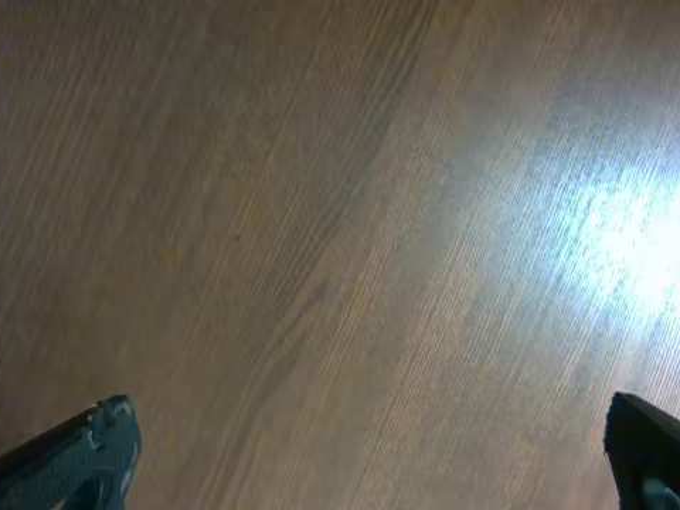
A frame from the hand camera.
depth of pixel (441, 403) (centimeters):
31
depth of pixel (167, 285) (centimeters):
30
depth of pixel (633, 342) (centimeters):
32
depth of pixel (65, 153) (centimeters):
29
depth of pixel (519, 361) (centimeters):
32
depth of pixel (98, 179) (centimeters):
30
